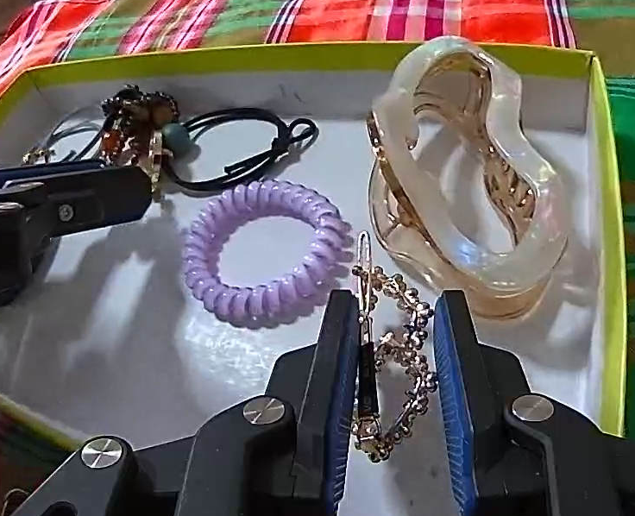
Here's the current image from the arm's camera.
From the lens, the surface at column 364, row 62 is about 180 mm away.
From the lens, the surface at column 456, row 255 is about 119 mm away.
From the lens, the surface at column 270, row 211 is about 180 mm away.
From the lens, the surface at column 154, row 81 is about 222 mm away.
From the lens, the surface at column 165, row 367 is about 159 mm away.
